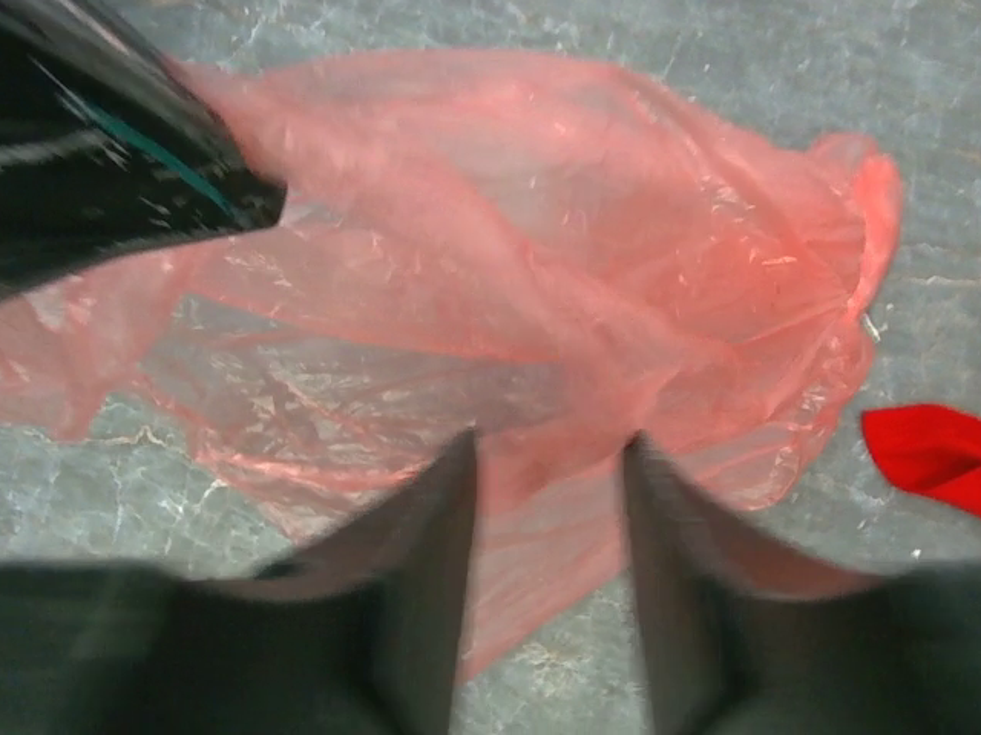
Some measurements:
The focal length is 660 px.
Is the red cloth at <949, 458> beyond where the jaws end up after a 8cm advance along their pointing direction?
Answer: yes
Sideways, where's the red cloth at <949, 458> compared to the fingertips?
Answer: right by 0.214m
